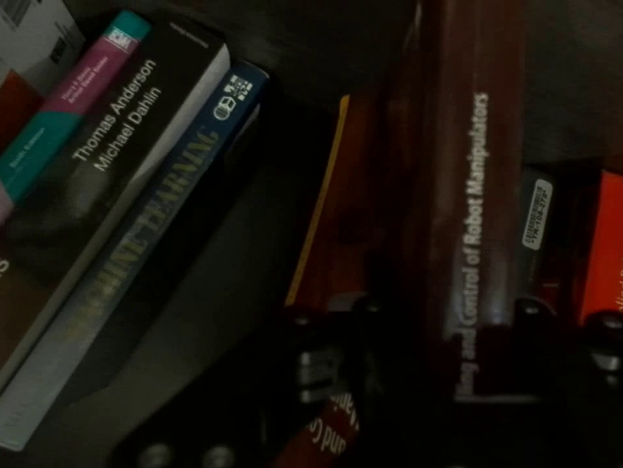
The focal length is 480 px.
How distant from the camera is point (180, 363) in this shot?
0.40 metres

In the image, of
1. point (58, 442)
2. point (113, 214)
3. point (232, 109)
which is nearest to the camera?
point (113, 214)

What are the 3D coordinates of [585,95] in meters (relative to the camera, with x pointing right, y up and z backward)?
(0.128, 0.065, -0.216)

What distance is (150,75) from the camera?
0.24m

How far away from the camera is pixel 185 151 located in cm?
25.4

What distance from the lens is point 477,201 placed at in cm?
11.4

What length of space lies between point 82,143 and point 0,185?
0.04 meters

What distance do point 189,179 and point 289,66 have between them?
8.4cm

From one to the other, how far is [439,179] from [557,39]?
11.7 cm

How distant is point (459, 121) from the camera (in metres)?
0.12

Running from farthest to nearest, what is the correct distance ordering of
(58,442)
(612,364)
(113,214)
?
(58,442)
(113,214)
(612,364)

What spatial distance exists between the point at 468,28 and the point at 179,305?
340mm

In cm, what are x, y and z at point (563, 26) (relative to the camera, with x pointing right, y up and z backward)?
(9.8, 8.0, -17.9)

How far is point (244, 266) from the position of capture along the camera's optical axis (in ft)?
1.35

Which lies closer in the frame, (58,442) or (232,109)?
(232,109)

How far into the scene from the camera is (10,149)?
0.23 meters

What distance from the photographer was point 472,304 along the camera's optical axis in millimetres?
112

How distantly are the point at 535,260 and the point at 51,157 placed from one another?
270 mm

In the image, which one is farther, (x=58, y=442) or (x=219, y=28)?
(x=58, y=442)

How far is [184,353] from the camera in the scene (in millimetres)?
399

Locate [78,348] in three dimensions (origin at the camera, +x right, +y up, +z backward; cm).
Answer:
(-11.0, -5.5, -23.3)

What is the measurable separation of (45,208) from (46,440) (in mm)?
240

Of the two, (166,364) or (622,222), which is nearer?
(622,222)
